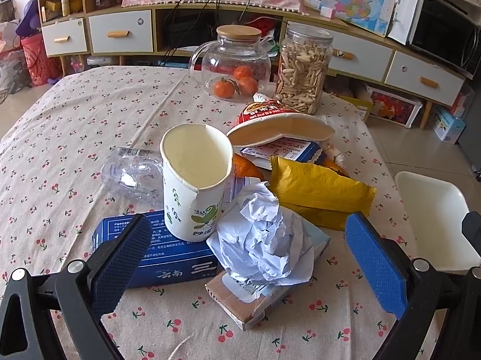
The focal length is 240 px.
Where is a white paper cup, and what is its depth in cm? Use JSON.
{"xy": [196, 153], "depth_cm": 17.3}
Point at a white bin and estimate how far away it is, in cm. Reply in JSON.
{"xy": [435, 205], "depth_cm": 44.1}
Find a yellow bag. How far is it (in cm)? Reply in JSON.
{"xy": [323, 196], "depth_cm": 25.0}
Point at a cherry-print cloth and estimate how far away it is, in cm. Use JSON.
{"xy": [336, 326], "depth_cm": 17.2}
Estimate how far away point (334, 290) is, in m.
0.202
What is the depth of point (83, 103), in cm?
39.8
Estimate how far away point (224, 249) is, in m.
0.174
